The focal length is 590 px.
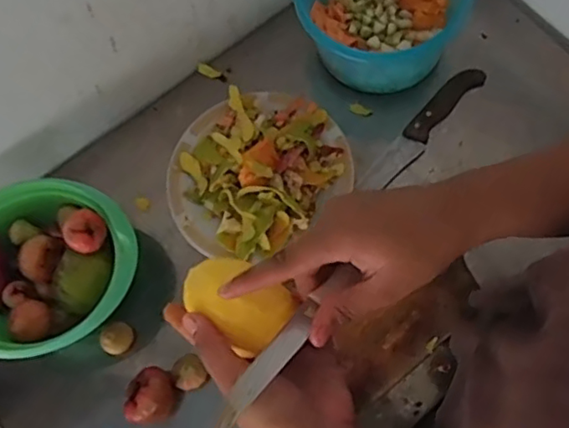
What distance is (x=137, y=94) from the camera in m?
0.75

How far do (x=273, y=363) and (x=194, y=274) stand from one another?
89 millimetres

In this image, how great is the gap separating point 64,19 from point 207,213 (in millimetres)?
252

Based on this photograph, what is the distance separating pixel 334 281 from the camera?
0.38 meters

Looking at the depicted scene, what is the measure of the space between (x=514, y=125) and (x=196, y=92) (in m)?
0.41

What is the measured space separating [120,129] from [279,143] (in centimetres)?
20.6

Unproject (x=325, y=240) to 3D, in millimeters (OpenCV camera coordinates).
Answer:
(26, 16, 353)

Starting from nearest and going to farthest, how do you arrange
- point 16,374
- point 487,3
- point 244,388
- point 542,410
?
point 542,410 → point 244,388 → point 16,374 → point 487,3

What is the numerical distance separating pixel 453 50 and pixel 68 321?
1.832 feet

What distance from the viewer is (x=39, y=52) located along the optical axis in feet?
2.04

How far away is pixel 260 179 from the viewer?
68.0cm

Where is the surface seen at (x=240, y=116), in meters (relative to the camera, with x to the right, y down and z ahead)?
(-0.051, -0.119, 0.727)

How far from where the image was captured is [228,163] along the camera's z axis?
0.71 meters

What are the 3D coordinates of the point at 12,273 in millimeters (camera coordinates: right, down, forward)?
(-295, 64, 693)

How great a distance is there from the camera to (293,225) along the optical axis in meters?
0.69

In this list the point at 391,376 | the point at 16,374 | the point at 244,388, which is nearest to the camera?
the point at 244,388

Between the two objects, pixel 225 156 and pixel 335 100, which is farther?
pixel 335 100

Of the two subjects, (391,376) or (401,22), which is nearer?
(391,376)

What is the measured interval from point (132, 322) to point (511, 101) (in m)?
0.54

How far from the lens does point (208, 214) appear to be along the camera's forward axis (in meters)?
0.71

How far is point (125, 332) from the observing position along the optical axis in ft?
2.24

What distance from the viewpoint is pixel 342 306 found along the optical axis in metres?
0.36
